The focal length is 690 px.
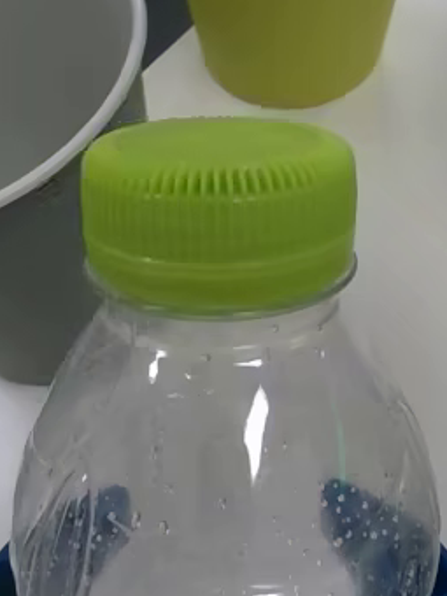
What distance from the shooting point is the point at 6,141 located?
0.47 meters

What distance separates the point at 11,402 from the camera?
0.46 m

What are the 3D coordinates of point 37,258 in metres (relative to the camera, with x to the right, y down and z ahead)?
(-0.084, -0.018, 0.311)

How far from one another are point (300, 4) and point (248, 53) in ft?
0.22

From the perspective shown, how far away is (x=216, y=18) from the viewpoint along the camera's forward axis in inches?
19.85

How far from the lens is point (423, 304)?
47.6 centimetres

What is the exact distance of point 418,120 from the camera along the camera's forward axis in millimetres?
553

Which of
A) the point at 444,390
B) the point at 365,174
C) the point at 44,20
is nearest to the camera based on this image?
the point at 44,20

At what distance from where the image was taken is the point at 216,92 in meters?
0.58

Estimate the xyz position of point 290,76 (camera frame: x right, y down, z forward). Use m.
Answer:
(0.052, -0.172, 0.531)

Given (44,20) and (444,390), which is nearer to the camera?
(44,20)

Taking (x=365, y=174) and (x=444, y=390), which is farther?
(x=365, y=174)

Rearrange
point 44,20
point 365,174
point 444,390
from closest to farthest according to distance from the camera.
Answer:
point 44,20, point 444,390, point 365,174

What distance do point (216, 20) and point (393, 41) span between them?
179mm

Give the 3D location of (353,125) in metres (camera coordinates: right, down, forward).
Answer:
(0.105, -0.140, 0.555)

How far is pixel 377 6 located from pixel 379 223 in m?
0.16

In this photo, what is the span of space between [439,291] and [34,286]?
0.929 feet

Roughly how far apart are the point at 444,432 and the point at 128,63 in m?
0.29

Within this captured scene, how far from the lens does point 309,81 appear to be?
1.759 feet

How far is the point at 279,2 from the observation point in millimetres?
462

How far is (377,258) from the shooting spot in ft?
1.62

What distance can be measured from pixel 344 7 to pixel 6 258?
12.32 inches
